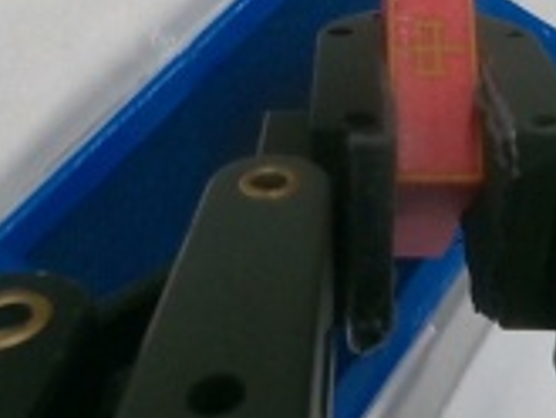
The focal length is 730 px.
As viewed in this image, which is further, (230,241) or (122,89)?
(122,89)

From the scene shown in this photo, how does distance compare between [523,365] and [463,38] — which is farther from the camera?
[523,365]

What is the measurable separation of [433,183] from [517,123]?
0.016 metres

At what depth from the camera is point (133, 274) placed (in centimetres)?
15.6

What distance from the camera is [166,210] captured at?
0.161m

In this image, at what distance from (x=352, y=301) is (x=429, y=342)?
3.19 inches

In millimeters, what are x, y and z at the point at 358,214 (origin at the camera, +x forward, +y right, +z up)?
(86, 10, -1)

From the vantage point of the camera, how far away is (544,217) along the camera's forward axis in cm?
8.3

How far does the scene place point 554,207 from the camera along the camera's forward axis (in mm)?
82

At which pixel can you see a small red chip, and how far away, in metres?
(429, 62), 0.097 metres

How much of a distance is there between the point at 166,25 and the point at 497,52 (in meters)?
0.117

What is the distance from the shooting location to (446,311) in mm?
167

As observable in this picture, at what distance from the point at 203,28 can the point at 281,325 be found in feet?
0.410

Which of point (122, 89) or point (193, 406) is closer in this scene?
point (193, 406)

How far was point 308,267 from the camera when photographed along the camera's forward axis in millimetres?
68

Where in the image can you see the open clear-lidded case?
[163, 126]

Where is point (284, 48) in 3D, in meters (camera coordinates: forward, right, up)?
(0.178, 0.002, 0.039)

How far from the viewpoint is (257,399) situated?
5.5 cm

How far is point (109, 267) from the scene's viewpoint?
0.156 metres
